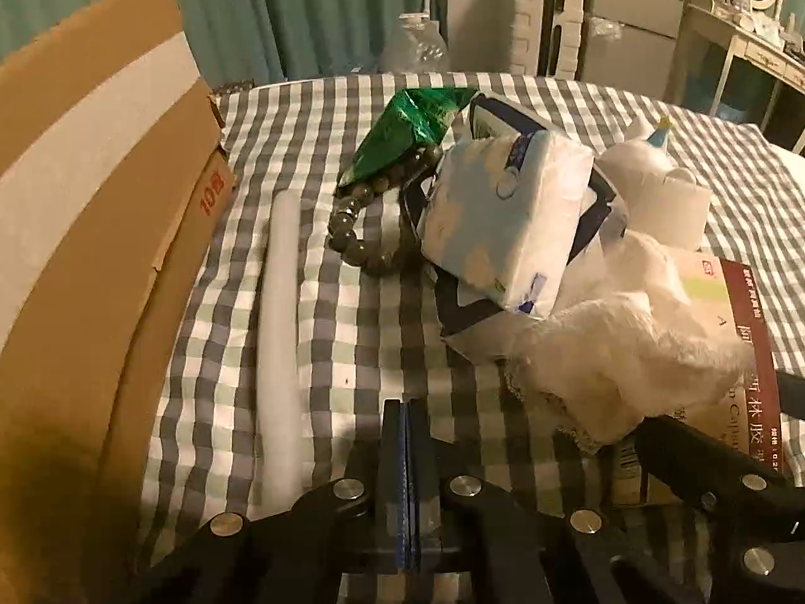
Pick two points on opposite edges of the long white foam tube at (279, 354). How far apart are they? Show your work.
Actual size ~ 1.6 cm
Endpoints: (257, 354), (296, 354)
Size in pixels = 296 - 257 = 39 px
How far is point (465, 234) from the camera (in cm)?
12.7
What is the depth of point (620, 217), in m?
0.113
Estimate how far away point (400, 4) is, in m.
1.383
